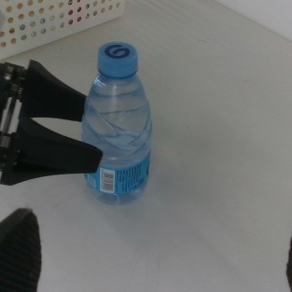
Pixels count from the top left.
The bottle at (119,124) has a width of 5.9 cm.
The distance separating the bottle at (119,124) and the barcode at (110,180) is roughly 6.4 cm.
